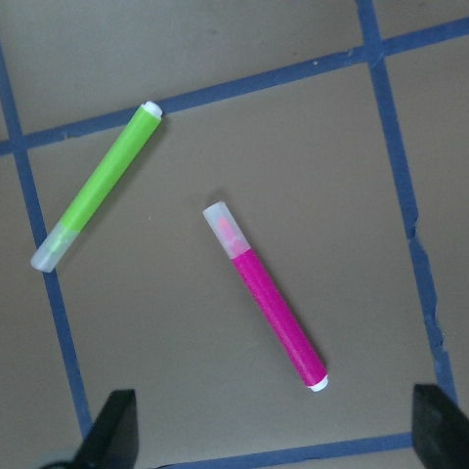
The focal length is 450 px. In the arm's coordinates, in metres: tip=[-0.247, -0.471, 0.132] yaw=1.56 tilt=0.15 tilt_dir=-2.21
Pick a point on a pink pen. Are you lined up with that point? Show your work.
Pink pen: at (309, 365)
Where the gripper would land: (282, 322)
Gap right in the picture: about 0.015 m
Gap up in the picture: about -0.027 m
Picture right, in the arm's axes = (cos(yaw), sin(yaw)) = (cos(1.56), sin(1.56)) = (0.011, 1.000)
Picture up, in the arm's axes = (-sin(yaw), cos(yaw)) = (-1.000, 0.011)
Move = gap right * picture right + gap up * picture up = 0.015 * (0.011, 1.000) + (-0.027) * (-1.000, 0.011) = (0.027, 0.015) m
Goal = tip + move = (-0.247, -0.471) + (0.027, 0.015) = (-0.220, -0.456) m
Length of the move = sqrt(0.027^2 + 0.015^2) = 0.031 m
Lined up (within 0.02 m)? 0.031 >= 0.02, so no
